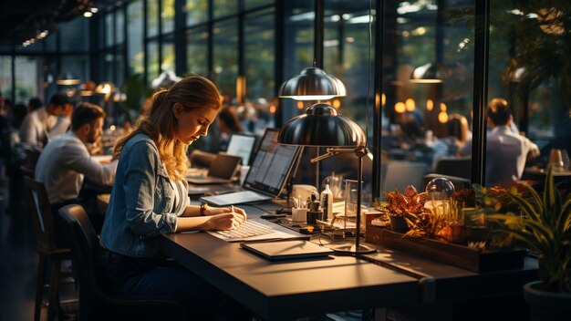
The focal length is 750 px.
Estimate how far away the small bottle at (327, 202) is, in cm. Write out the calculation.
Endpoints: (326, 184), (326, 220)
Actual size ≈ 16.7 cm
Size in pixels = 220 - 184 = 36 px
Depth = focal length * actual size / size in pixels = 750 * 16.7 / 36 = 347.9 cm
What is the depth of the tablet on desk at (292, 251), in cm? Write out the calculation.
Endpoints: (249, 251), (328, 247)
Actual size ≈ 28.5 cm
Size in pixels = sqrt((328 - 249)^2 + (251 - 247)^2) = 79 px
Depth = focal length * actual size / size in pixels = 750 * 28.5 / 79 = 270.6 cm
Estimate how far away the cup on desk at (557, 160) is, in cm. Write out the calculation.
Endpoints: (556, 149), (556, 171)
Actual size ≈ 15.3 cm
Size in pixels = 171 - 149 = 22 px
Depth = focal length * actual size / size in pixels = 750 * 15.3 / 22 = 521.6 cm
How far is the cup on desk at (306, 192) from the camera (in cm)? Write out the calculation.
Endpoints: (291, 192), (319, 193)
Actual size ≈ 14.7 cm
Size in pixels = sqrt((319 - 291)^2 + (193 - 192)^2) = 28 px
Depth = focal length * actual size / size in pixels = 750 * 14.7 / 28 = 393.8 cm
